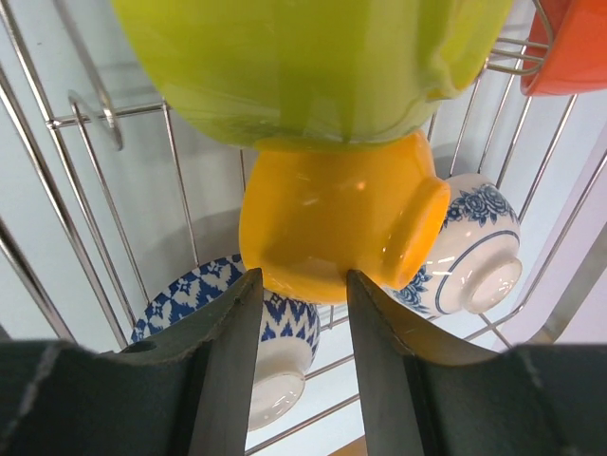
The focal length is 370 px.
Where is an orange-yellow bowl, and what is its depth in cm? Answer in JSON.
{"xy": [332, 218], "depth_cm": 14.4}
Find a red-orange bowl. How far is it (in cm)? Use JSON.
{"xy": [569, 48], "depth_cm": 13.5}
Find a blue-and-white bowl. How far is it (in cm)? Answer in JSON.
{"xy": [474, 256], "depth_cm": 25.0}
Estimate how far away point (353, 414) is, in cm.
47.5
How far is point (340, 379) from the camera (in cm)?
40.8
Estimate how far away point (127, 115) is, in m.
0.17
